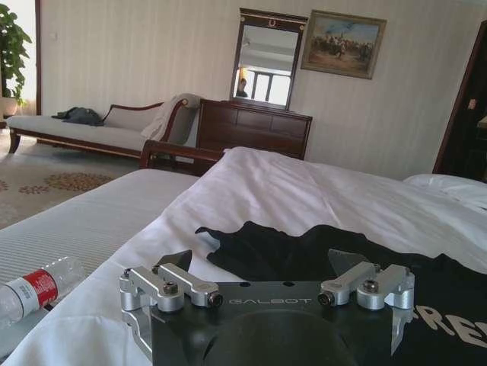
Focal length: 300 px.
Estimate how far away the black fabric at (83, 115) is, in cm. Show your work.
True size ≈ 48.8 cm
Edge pixels: (57, 112), (100, 118)
Size in pixels = √((100 − 57)² + (118 − 112)²) = 43 px
Distance from the camera = focal length × true size ÷ size in pixels = 300 × 48.8 ÷ 43 = 340.5 cm
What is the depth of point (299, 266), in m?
0.464
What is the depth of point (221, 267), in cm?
41.6
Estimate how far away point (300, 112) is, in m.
3.517
